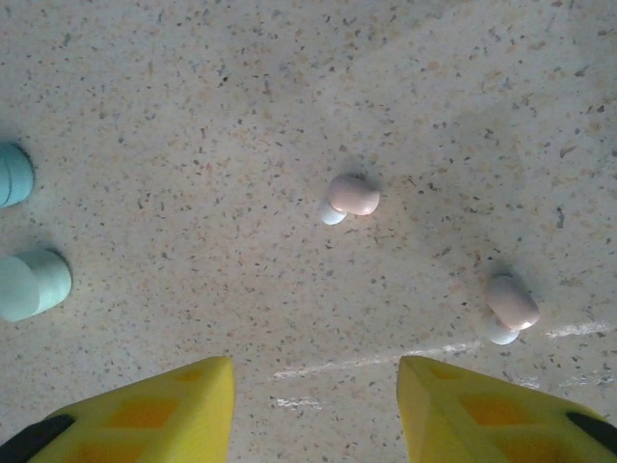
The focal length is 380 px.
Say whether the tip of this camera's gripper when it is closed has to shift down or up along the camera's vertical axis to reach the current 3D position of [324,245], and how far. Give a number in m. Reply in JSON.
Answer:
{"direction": "up", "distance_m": 0.030}

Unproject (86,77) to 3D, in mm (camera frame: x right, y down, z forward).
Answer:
(-123, -86, 205)

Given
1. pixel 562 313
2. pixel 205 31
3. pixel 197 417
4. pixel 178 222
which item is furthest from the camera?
pixel 178 222

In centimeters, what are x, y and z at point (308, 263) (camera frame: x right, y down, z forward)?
(-0.1, 1.4, 18.1)

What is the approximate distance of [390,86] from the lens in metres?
0.15

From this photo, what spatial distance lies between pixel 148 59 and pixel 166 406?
177 millimetres

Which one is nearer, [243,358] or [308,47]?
[308,47]

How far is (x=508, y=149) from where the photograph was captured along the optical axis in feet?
0.46

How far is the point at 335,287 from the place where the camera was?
178 millimetres

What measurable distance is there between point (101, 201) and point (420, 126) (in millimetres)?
184

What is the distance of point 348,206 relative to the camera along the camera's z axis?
0.502 feet

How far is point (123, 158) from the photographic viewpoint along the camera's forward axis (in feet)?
0.68

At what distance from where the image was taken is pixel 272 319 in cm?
19.6

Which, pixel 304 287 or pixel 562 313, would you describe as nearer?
pixel 562 313

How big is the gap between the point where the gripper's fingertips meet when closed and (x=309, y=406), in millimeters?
121

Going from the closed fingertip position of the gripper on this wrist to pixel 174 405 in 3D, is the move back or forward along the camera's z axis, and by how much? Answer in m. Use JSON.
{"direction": "back", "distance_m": 0.026}

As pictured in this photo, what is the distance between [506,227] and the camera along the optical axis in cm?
14.5

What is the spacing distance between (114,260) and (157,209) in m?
0.05

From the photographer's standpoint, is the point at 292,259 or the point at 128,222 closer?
the point at 292,259

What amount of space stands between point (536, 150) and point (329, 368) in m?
0.13

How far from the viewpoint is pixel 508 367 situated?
0.16 metres

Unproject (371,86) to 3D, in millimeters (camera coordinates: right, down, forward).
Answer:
(25, -60, 151)

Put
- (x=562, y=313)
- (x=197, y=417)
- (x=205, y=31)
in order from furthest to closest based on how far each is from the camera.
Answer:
(x=205, y=31) > (x=562, y=313) > (x=197, y=417)

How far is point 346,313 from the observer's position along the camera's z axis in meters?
0.18

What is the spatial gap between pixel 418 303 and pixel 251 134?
0.354 feet

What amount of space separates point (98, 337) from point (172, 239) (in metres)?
0.10

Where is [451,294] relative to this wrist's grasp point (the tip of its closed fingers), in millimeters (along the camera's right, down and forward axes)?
(58, -10, 66)
